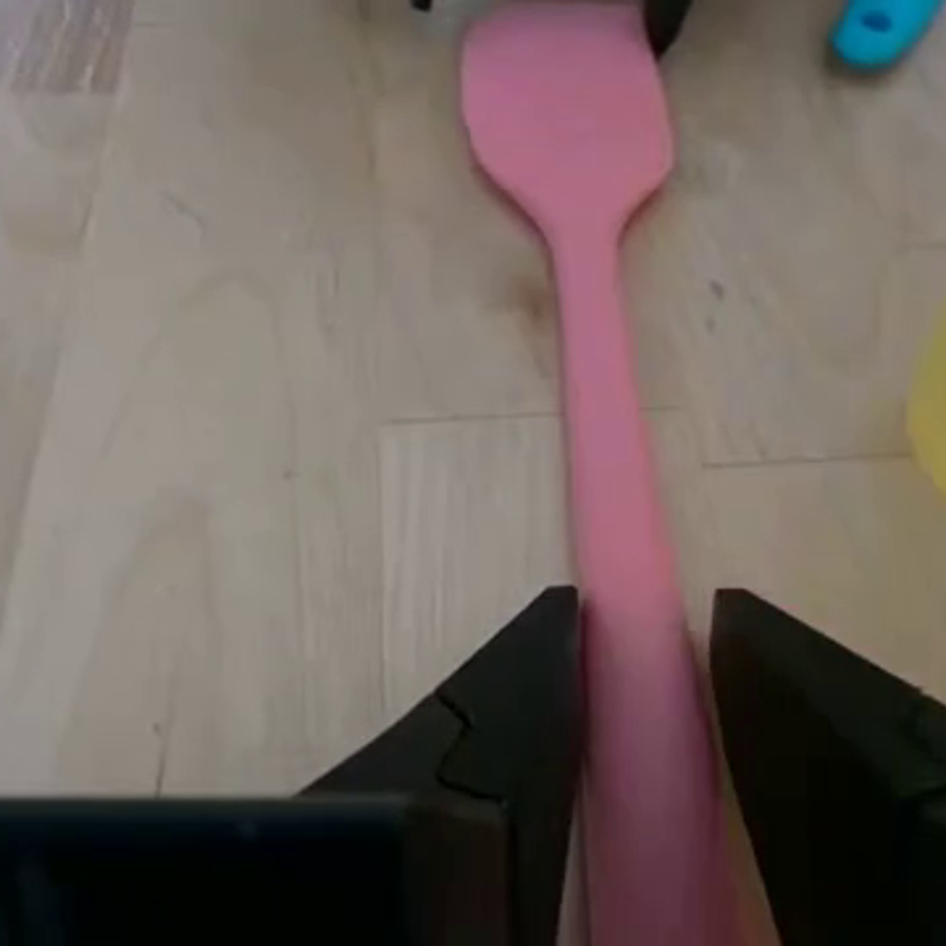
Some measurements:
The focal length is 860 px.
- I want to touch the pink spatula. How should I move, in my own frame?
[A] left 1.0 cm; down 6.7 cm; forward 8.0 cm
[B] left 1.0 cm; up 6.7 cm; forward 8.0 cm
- [B] left 1.0 cm; up 6.7 cm; forward 8.0 cm
